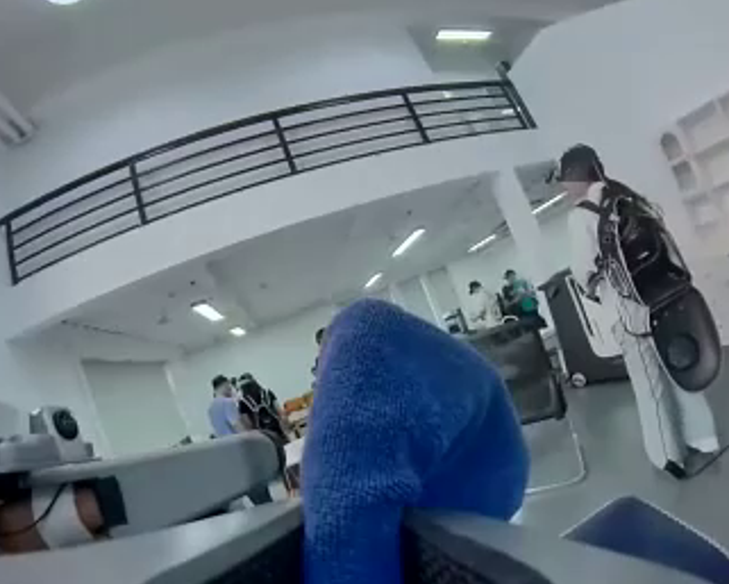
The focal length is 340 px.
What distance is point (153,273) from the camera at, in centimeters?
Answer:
282.2 cm
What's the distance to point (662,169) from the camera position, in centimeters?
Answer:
261.4 cm
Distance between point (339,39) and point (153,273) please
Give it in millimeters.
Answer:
3594 mm
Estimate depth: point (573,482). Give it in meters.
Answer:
1.556 m
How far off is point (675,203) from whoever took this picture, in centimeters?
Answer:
258.3 cm
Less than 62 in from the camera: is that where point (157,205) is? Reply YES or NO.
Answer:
NO
